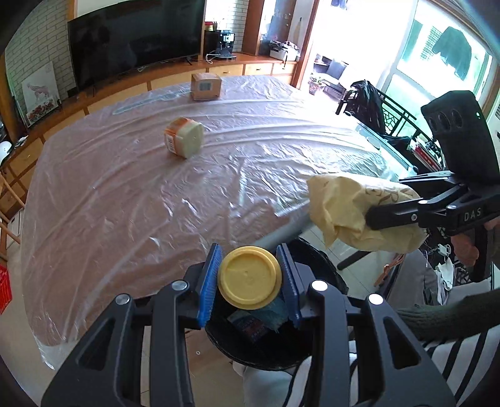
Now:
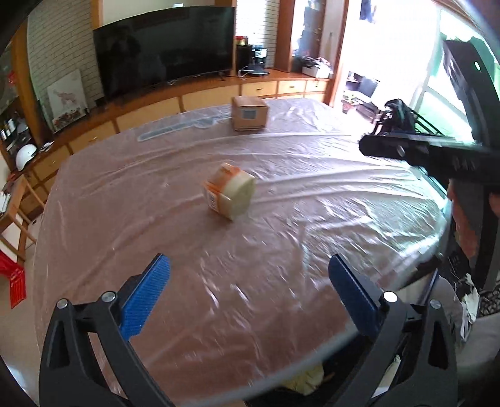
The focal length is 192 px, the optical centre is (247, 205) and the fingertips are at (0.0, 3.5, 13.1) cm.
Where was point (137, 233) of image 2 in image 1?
[112, 174]
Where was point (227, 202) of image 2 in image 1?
[180, 141]
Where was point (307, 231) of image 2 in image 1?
[245, 163]
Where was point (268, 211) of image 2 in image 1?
[214, 152]
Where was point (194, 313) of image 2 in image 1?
[154, 223]
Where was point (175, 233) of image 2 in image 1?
[142, 171]
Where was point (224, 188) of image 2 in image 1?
[179, 130]
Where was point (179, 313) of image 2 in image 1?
[142, 225]
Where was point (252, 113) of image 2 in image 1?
[208, 85]
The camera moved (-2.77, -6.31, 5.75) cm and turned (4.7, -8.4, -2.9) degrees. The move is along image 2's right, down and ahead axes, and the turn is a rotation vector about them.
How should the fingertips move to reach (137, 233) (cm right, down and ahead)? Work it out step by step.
Match in image 1: (112, 174)
Lens distortion: too large to triangulate
Estimated depth: about 18.9 cm
Right of the camera: about -12.4 cm
Down from the camera: about 3.2 cm
Offset = (right, down, depth) - fingertips = (-12.4, 3.2, 18.9) - (0.0, 3.5, 13.1) = (-12.4, -0.3, 5.8) cm
Between the fingers? no
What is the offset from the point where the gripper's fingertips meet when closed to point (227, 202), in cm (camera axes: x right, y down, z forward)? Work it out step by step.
Match in image 1: (180, 141)
Lens distortion: too large to triangulate
Estimated depth: about 18.8 cm
Right of the camera = (x - centre x) * depth / focal length = (227 - 247) * 18.8 / 192 = -2.0 cm
Down from the camera = (y - centre y) * depth / focal length = (202 - 205) * 18.8 / 192 = -0.3 cm
Offset = (right, down, depth) - fingertips = (-2.0, -0.3, 18.8) - (0.0, 3.5, 13.1) = (-2.0, -3.8, 5.7) cm
Between the fingers? no
